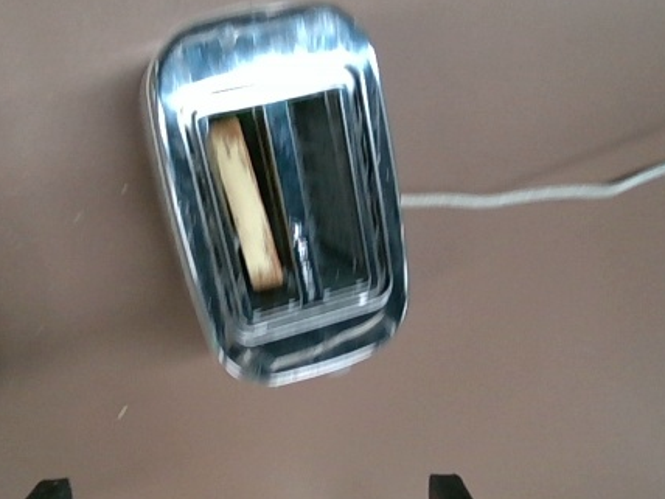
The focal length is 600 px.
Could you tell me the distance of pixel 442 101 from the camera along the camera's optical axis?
2.023ft

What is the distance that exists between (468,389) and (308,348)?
1.127 ft

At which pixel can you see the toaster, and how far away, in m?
(266, 345), 0.414 m

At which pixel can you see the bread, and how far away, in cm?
(246, 221), 39.2 cm

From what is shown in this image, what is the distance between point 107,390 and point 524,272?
1.531ft

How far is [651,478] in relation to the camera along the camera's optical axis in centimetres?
84.3

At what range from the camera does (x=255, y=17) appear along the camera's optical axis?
365mm

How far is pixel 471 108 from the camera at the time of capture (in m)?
0.63

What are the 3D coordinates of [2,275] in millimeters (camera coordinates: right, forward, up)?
(-293, 512, -23)

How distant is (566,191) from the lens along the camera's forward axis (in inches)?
27.20

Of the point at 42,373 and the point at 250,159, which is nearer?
the point at 250,159

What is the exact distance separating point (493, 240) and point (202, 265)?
0.39 metres

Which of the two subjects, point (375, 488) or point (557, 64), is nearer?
point (557, 64)

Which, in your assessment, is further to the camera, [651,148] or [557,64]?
[651,148]

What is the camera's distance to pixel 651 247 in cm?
75.0

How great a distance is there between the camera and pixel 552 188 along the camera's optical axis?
68.4 centimetres

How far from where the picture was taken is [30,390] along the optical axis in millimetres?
540

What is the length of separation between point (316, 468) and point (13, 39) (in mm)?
515

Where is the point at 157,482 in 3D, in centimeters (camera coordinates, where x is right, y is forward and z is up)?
(-18.1, 60.2, -24.1)
